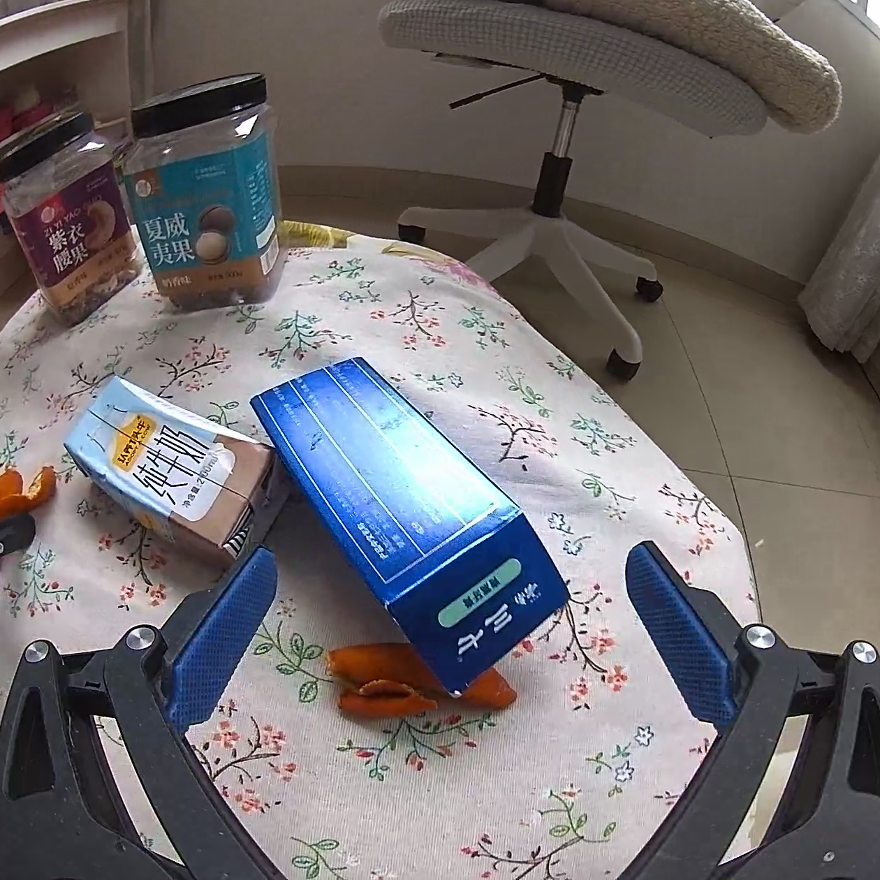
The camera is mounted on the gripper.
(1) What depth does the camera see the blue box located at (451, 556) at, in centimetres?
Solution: Roughly 12.9 centimetres
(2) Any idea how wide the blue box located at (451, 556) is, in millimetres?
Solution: Roughly 54 millimetres
